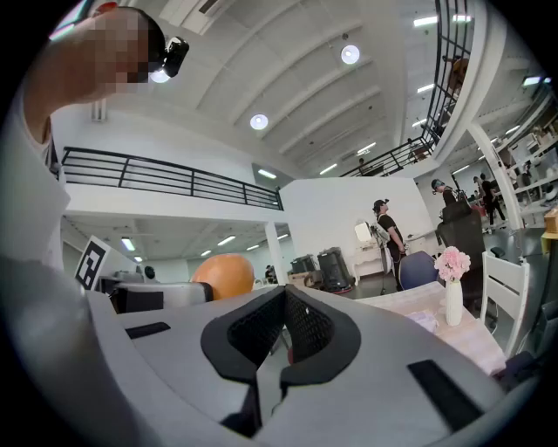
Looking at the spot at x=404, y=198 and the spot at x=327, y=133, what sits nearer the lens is the spot at x=404, y=198.
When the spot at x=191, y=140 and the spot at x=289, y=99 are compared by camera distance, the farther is the spot at x=289, y=99.
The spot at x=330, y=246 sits 3.3 m from the camera.
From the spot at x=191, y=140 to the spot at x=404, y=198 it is 5.3 m.
